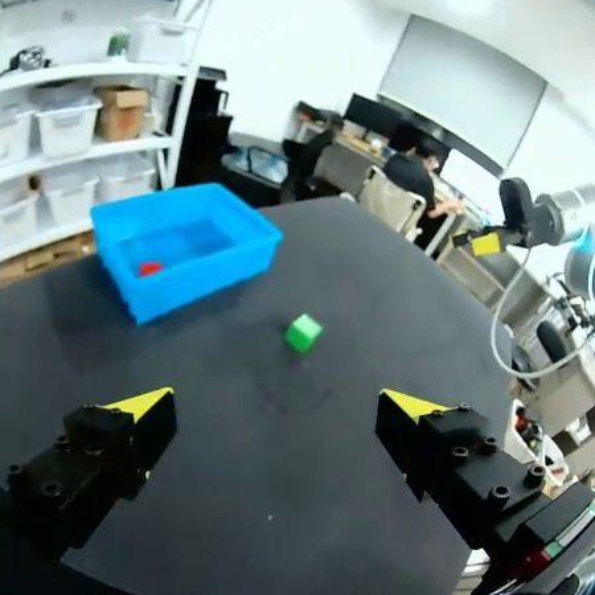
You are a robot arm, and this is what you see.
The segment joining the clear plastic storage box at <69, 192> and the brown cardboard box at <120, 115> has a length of 439mm.
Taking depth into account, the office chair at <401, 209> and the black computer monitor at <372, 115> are 1642mm apart.
